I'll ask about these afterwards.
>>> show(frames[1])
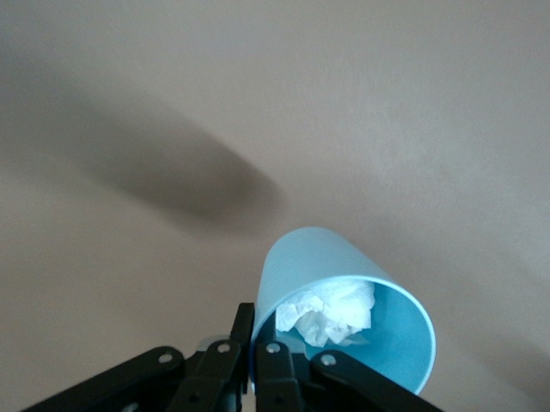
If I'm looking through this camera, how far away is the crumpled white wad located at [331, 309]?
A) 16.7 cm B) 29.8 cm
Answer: A) 16.7 cm
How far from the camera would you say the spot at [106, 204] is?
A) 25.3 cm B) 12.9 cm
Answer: A) 25.3 cm
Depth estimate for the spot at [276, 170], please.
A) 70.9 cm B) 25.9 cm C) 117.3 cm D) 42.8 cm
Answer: B) 25.9 cm
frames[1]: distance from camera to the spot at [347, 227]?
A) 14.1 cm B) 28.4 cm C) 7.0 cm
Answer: B) 28.4 cm
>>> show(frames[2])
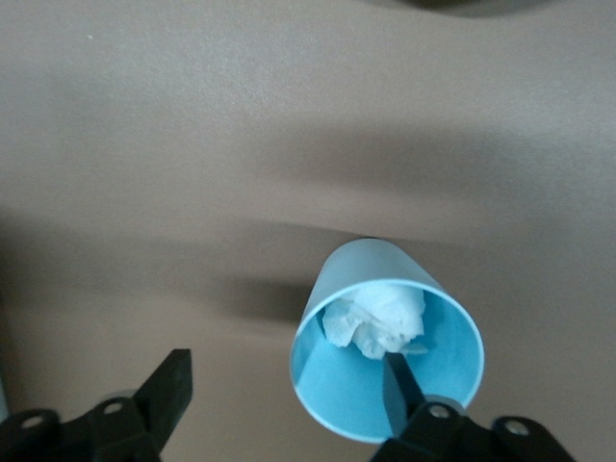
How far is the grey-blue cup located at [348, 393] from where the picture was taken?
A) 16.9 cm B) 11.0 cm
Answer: A) 16.9 cm
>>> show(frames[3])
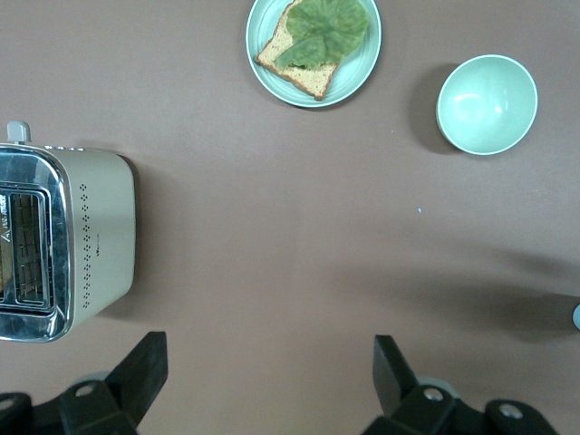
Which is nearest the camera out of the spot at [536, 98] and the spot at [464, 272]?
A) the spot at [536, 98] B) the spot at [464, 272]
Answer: A) the spot at [536, 98]
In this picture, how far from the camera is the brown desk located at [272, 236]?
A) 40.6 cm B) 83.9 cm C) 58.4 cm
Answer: C) 58.4 cm
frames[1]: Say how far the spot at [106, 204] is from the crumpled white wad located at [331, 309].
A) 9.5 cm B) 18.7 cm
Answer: B) 18.7 cm
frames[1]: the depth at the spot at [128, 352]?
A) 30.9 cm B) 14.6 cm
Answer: A) 30.9 cm
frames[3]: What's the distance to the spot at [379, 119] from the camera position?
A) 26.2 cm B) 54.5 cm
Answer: B) 54.5 cm
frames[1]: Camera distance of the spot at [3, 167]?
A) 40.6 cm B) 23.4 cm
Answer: B) 23.4 cm
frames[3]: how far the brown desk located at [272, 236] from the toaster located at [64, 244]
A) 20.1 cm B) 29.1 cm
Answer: B) 29.1 cm
